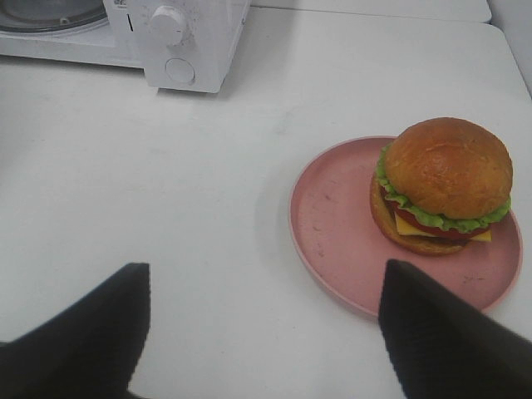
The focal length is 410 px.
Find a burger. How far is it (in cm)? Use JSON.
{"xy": [442, 178], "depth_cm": 33.9}
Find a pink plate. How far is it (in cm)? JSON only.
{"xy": [342, 247], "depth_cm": 39.9}
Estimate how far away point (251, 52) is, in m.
0.59
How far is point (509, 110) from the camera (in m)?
0.53
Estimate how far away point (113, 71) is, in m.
0.57
